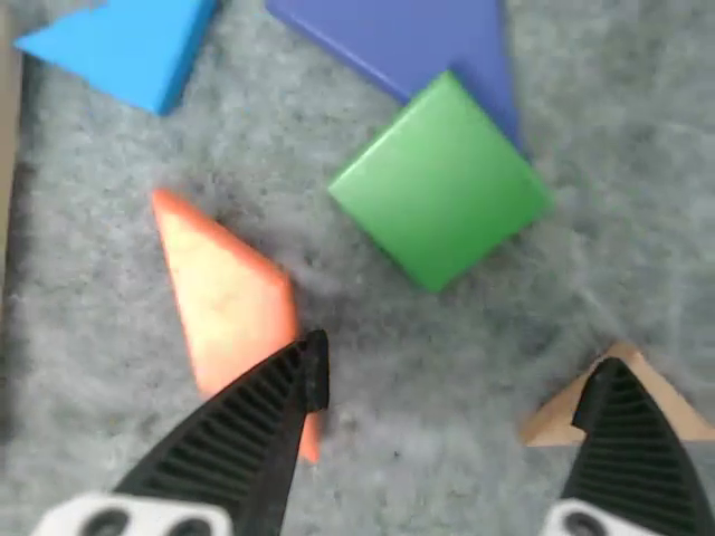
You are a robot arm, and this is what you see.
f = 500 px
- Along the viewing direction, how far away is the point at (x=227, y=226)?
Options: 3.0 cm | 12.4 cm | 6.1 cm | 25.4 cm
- 12.4 cm
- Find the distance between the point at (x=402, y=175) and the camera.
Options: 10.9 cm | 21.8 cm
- 10.9 cm
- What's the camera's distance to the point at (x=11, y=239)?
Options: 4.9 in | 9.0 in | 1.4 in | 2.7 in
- 4.9 in
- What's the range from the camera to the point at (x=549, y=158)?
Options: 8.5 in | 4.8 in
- 4.8 in
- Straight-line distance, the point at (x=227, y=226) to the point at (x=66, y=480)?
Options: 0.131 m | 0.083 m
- 0.083 m
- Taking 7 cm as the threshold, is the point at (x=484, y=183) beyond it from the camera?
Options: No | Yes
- Yes
